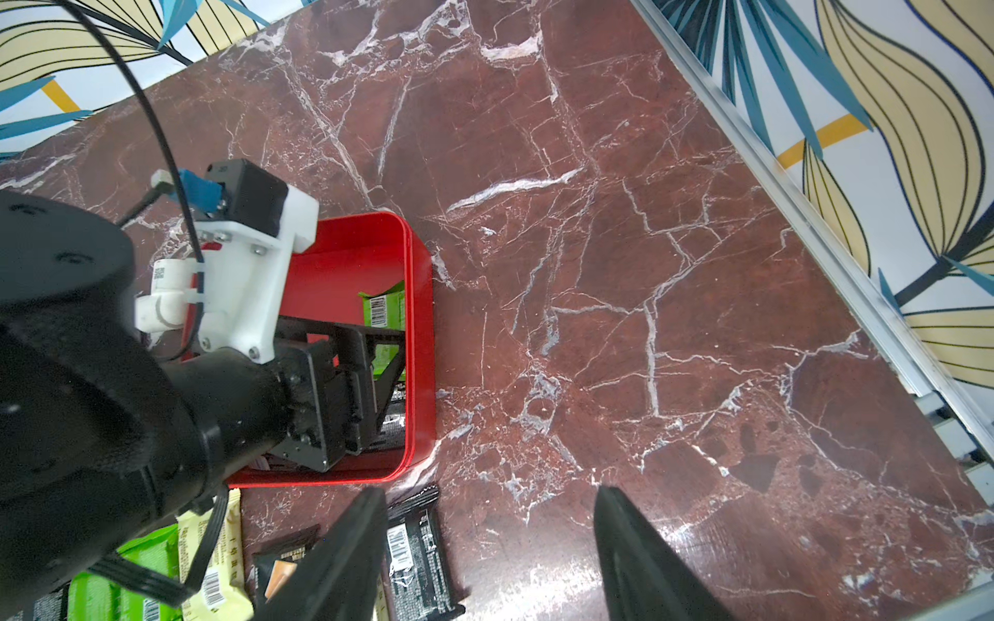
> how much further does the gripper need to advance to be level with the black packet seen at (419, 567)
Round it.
8 centimeters
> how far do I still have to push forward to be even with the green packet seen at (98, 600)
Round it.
9 centimeters
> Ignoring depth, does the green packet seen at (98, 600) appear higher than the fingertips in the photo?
no
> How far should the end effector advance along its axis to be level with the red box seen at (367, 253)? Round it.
25 centimeters
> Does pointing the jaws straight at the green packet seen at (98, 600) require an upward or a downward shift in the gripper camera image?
down
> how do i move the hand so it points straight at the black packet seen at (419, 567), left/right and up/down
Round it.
5 centimeters to the left and 18 centimeters down
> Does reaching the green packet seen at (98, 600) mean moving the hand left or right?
left
